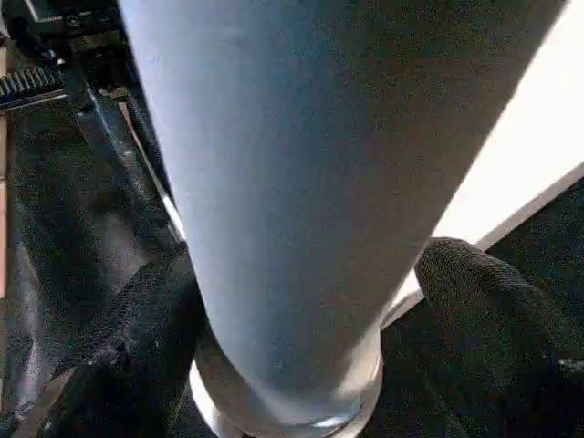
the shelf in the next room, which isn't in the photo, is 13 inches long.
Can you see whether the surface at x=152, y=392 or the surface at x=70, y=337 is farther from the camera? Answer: The surface at x=70, y=337
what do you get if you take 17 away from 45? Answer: you get 28.
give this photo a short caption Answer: close-up between a gripper's fingers
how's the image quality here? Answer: grainy and a bit soft, with a blown-out bright area
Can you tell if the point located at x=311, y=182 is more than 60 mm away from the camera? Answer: No
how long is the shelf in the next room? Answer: it's 13 inches long.
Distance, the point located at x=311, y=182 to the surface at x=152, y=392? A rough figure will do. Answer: 51 mm
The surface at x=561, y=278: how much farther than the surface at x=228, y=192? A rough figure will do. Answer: 138 mm
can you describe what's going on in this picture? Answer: a big smooth grey cylinder-like object fills the middle of the view, with dark gripper fingers on either side near the bottom. there's a bright white surface to the right, dark fabric-like material behind, and some black mechanical parts at the upper left.
